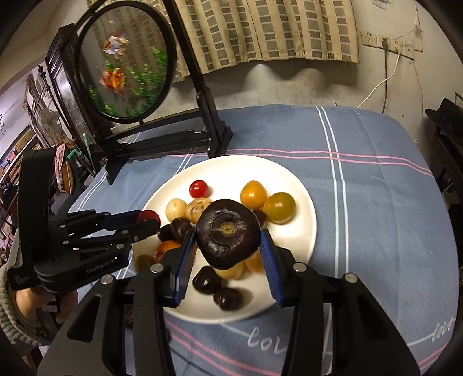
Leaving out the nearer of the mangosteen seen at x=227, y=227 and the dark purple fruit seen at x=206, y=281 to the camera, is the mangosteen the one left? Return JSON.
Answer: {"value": "no"}
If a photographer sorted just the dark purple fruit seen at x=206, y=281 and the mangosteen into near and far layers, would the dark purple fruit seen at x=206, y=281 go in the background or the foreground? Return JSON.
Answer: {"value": "the background"}
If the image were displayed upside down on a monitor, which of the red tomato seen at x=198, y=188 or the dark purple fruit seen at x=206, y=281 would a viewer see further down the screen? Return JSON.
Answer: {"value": "the red tomato"}
